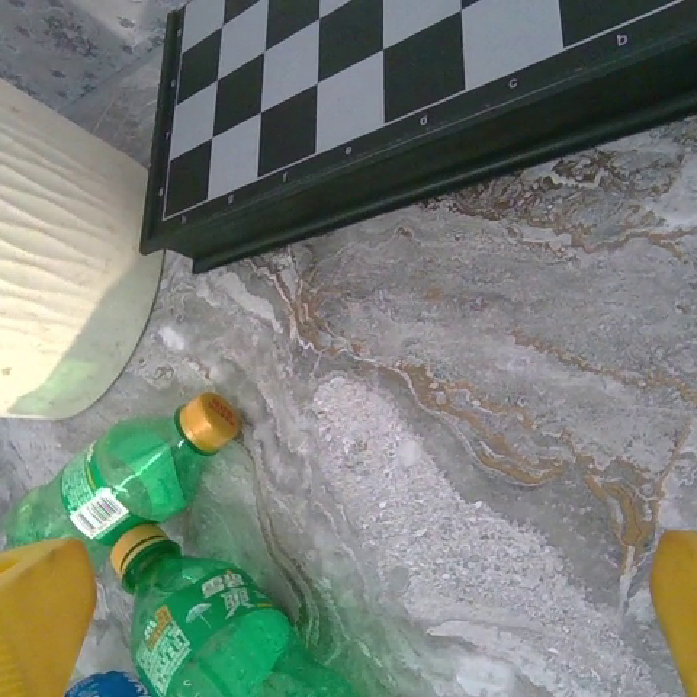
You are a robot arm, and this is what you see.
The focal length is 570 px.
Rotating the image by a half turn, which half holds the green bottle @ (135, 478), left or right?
right
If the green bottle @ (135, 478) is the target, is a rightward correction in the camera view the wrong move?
yes
